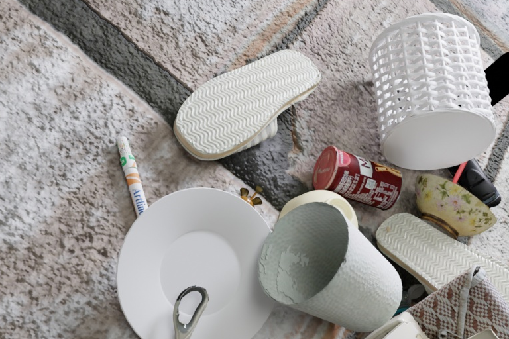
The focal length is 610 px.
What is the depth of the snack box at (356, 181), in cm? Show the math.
Opposite edges: (314, 164), (401, 190)
Real size ≈ 13.8 cm
Size in pixels = √((401 - 314)² + (190 - 164)²) = 91 px
Distance = focal length · real size / size in pixels = 610 · 13.8 / 91 = 92.5 cm
